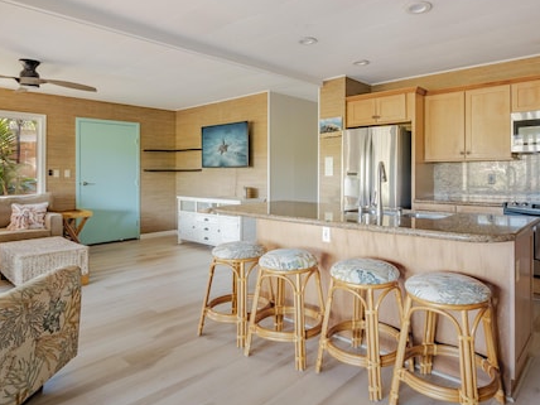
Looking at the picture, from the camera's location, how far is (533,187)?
144 inches

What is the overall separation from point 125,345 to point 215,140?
425cm

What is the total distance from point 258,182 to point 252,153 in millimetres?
473

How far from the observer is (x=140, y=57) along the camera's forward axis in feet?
13.2

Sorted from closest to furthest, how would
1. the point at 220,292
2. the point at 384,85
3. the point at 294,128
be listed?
the point at 220,292 → the point at 384,85 → the point at 294,128

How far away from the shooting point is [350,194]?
446 centimetres

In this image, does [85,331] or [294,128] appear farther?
[294,128]

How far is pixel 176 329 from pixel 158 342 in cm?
21

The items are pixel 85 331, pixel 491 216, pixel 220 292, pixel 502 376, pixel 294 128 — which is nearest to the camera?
pixel 502 376

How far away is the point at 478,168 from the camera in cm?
402

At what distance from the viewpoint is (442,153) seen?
4.02 meters

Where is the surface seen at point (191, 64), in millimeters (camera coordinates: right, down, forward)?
(-869, -1555, 4277)

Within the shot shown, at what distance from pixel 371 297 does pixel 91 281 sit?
3433 millimetres

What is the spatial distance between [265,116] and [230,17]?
9.53 ft

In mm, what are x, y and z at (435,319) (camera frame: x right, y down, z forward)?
(996, 699, 2200)

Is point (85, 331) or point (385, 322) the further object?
point (85, 331)

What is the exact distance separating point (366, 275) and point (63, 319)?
1657 millimetres

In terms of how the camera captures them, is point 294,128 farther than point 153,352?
Yes

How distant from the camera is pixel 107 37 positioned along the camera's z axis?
136 inches

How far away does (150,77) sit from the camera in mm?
4898

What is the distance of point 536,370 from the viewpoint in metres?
2.19

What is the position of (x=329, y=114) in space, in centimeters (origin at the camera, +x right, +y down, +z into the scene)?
(78, -114, 474)

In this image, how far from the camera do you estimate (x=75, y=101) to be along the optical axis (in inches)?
247
